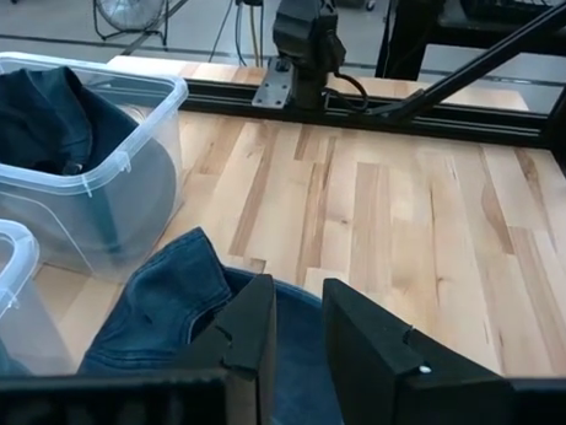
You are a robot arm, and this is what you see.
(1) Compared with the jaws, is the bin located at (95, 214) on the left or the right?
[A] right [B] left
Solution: B
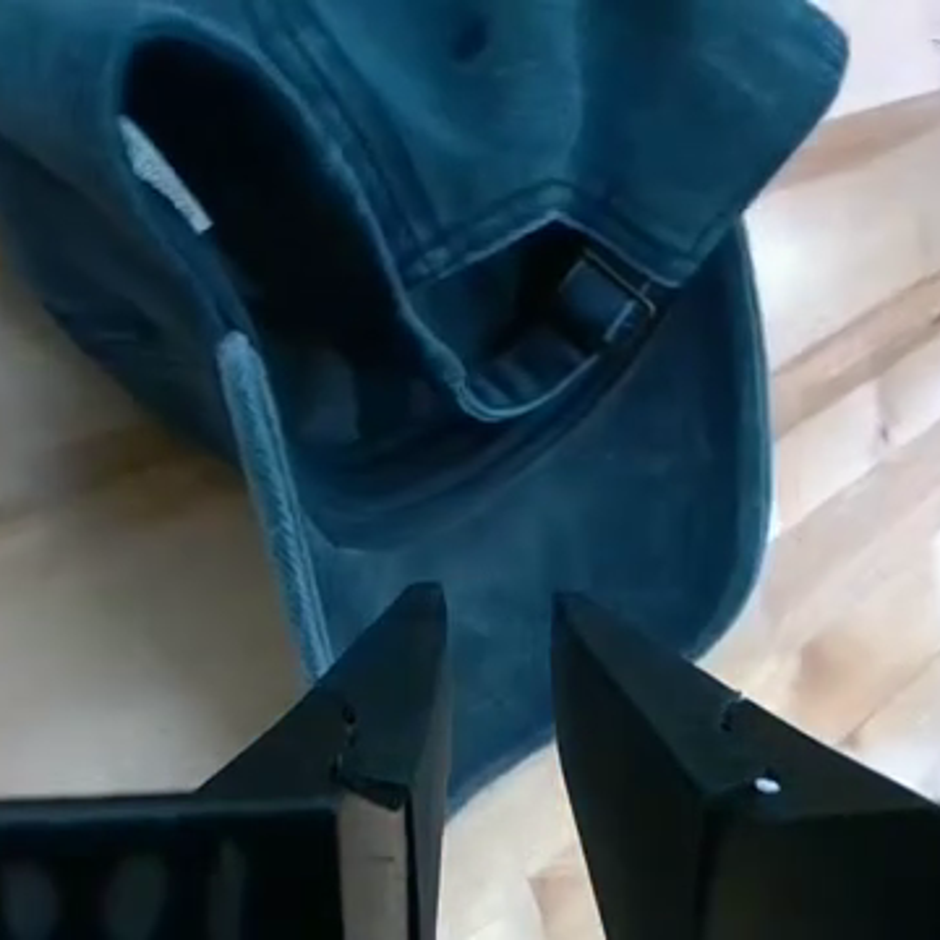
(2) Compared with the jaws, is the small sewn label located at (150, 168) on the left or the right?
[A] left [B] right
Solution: A
